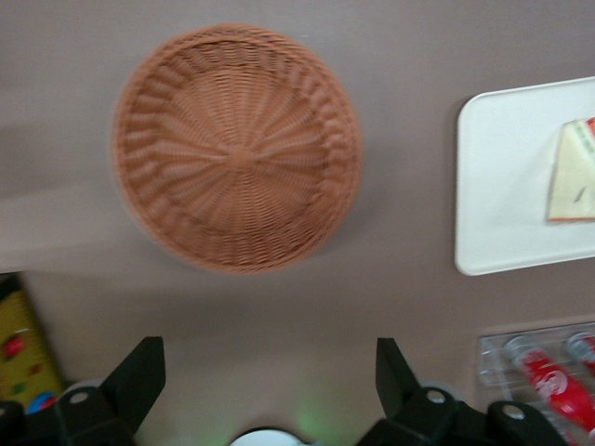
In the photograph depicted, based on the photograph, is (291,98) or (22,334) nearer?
(291,98)

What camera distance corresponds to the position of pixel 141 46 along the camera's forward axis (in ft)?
1.395

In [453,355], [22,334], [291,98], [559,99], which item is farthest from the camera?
[453,355]

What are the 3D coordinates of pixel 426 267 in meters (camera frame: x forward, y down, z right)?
(0.553, 0.060, 0.194)

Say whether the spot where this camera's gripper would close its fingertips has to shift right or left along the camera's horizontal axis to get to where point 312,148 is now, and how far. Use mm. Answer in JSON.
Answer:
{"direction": "right", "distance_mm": 29}

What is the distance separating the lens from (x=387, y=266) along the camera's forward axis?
549mm

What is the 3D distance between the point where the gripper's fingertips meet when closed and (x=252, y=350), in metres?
0.457

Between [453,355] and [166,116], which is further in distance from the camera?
[453,355]

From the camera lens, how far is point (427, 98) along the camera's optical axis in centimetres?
46.4

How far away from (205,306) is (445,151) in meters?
0.416

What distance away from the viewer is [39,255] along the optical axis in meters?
0.511

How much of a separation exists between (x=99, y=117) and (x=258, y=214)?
0.769 feet

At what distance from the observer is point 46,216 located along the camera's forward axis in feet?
1.613

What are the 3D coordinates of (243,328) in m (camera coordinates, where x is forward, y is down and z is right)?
(0.574, 0.160, -0.091)

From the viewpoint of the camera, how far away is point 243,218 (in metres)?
0.497

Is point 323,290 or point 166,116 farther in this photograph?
point 323,290

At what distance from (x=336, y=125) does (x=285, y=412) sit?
503 millimetres

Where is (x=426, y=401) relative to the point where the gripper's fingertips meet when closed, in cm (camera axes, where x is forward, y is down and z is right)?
(-6.2, -0.3, 4.8)

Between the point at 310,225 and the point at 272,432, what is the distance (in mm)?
401

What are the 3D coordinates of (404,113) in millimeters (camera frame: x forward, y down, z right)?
(470, -149, 137)

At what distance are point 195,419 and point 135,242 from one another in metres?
0.346

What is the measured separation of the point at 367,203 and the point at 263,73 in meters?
0.219

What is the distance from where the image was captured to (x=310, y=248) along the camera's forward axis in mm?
470

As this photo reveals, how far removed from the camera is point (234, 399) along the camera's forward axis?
2.049 feet

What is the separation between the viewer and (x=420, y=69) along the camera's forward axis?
451mm

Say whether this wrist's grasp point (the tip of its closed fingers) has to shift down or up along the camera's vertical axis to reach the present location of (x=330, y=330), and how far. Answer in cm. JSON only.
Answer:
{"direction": "down", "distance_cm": 11.4}

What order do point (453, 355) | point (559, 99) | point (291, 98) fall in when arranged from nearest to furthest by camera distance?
point (291, 98)
point (559, 99)
point (453, 355)
